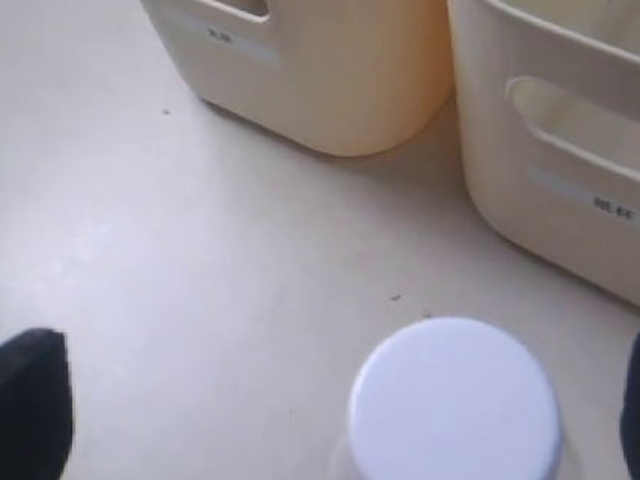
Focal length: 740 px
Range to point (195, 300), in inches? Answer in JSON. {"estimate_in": 13.2}
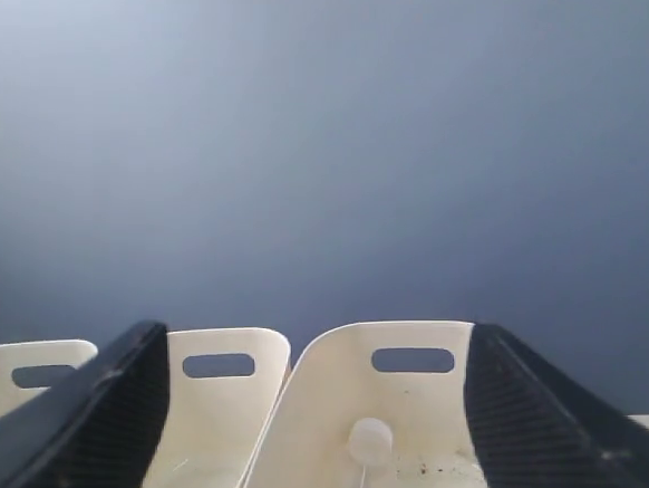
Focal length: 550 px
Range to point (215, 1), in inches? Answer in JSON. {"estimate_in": 30.9}
